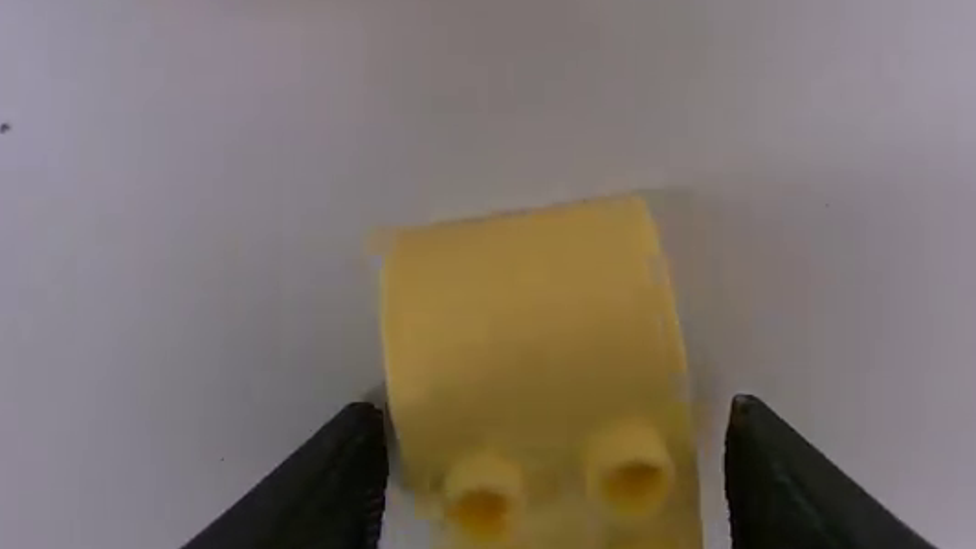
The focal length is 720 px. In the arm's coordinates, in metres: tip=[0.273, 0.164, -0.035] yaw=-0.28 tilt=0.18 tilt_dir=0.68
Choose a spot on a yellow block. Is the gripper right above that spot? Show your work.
Yellow block: at (538, 322)
Spot straight below the gripper: (554, 439)
Error right in the picture ≈ -0.003 m
Error up in the picture ≈ 0.023 m
Picture right, in the arm's axes = (cos(yaw), sin(yaw)) = (cos(-0.28), sin(-0.28)) = (0.961, -0.276)
Picture up, in the arm's axes = (-sin(yaw), cos(yaw)) = (0.276, 0.961)
Move = error right × picture right + error up × picture up = -0.003 × (0.961, -0.276) + 0.023 × (0.276, 0.961) = (0.003, 0.023) m
New position = tip + move = (0.273, 0.164) + (0.003, 0.023) = (0.276, 0.187) m
Distance to move = √(0.003² + 0.023²) = 0.023 m
Lined up (within 0.02 m)? 0.023 ≥ 0.02, so no
